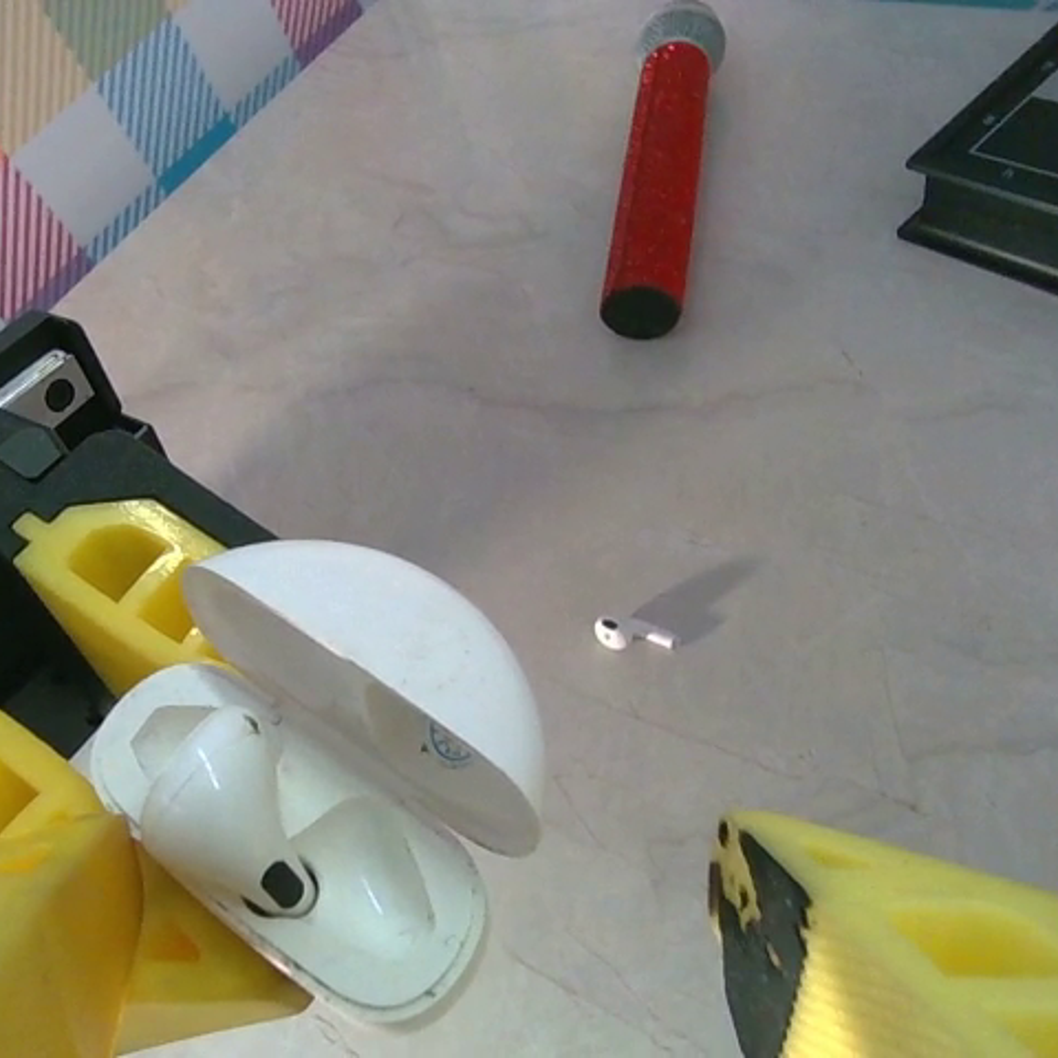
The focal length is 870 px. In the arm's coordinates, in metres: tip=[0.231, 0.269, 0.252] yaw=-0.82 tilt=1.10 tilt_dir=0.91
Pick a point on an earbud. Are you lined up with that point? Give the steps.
Earbud: pixel (212, 827)
Where the gripper would land if lowered vertically: (428, 861)
Offset right in the image ≈ -0.018 m
Offset up in the image ≈ 0.002 m
Image right, in the arm's axes = (cos(yaw), sin(yaw)) = (cos(-0.82), sin(-0.82)) = (0.682, -0.731)
Image up, in the arm's axes = (-sin(yaw), cos(yaw)) = (0.731, 0.682)
Move = offset right × image right + offset up × image up = -0.018 × (0.682, -0.731) + 0.002 × (0.731, 0.682) = (-0.011, 0.015) m
Target = tip + move = (0.231, 0.269) + (-0.011, 0.015) = (0.220, 0.284) m
Length of the move = √((-0.011)² + 0.015²) = 0.019 m
Lined up (within 0.02 m)? 0.019 < 0.02, so yes
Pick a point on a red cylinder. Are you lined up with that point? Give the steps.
Red cylinder: pixel (649, 265)
Where the gripper would land if lowered vertically: (428, 861)
Offset right in the image ≈ 0.056 m
Offset up in the image ≈ 0.318 m
Image right, in the arm's axes = (cos(yaw), sin(yaw)) = (cos(-0.82), sin(-0.82)) = (0.682, -0.731)
Image up, in the arm's axes = (-sin(yaw), cos(yaw)) = (0.731, 0.682)
Move = offset right × image right + offset up × image up = 0.056 × (0.682, -0.731) + 0.318 × (0.731, 0.682) = (0.271, 0.176) m
Target = tip + move = (0.231, 0.269) + (0.271, 0.176) = (0.502, 0.445) m
Length of the move = √(0.271² + 0.176²) = 0.323 m
Lined up (within 0.02 m)? 0.323 ≥ 0.02, so no
